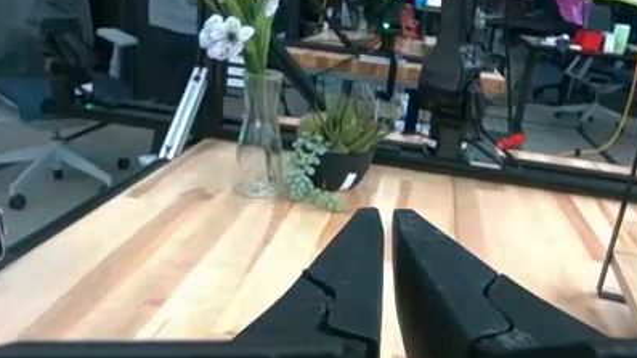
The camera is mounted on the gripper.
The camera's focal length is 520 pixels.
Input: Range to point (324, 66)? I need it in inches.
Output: 68.8
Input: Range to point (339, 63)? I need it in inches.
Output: 68.1
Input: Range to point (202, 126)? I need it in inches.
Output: 31.0
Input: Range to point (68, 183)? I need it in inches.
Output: 99.5
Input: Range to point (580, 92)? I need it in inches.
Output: 171.5
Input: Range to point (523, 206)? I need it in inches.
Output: 26.0
